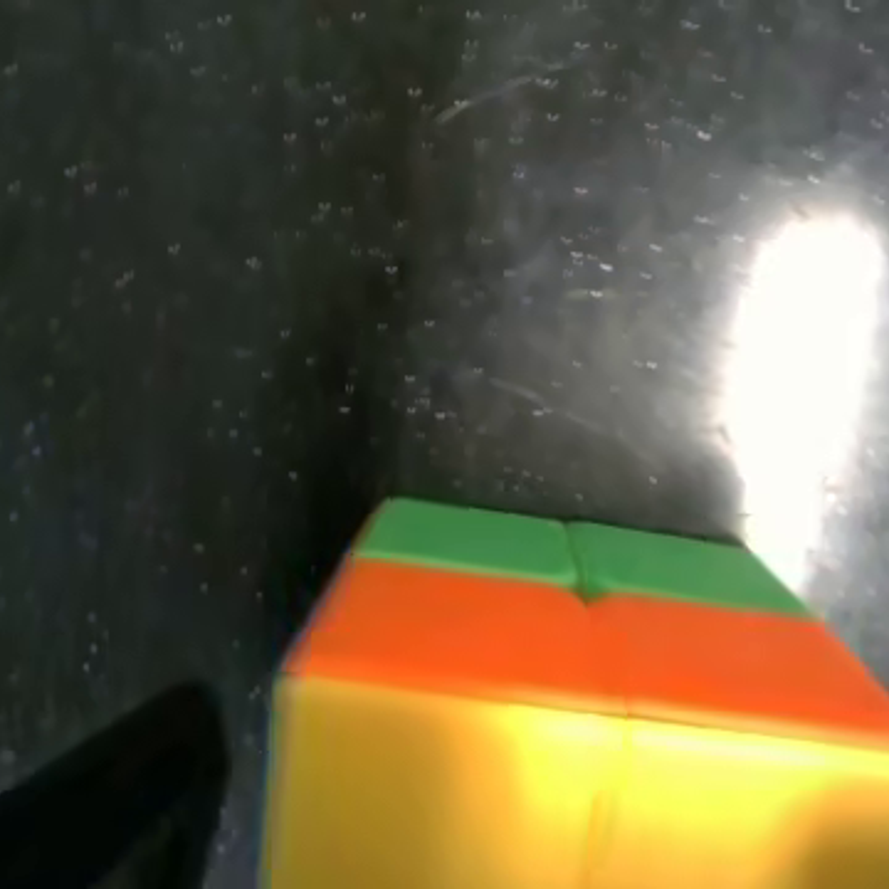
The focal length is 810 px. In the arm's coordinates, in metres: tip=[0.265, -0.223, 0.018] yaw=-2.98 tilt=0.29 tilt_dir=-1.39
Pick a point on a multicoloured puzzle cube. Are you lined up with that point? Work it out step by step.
Multicoloured puzzle cube: at (588, 705)
Going straight down, the gripper lands at: (507, 700)
Gap right in the picture ≈ 0.007 m
Gap up in the picture ≈ 0.016 m
Picture right, in the arm's axes = (cos(yaw), sin(yaw)) = (cos(-2.98), sin(-2.98)) = (-0.987, -0.161)
Picture up, in the arm's axes = (-sin(yaw), cos(yaw)) = (0.161, -0.987)
Move = gap right · picture right + gap up · picture up = 0.007 · (-0.987, -0.161) + 0.016 · (0.161, -0.987) = (-0.004, -0.017) m
Goal = tip + move = (0.265, -0.223) + (-0.004, -0.017) = (0.261, -0.240) m
Length of the move = √((-0.004)² + (-0.017)²) = 0.017 m
Lined up (within 0.02 m)? 0.017 < 0.02, so yes
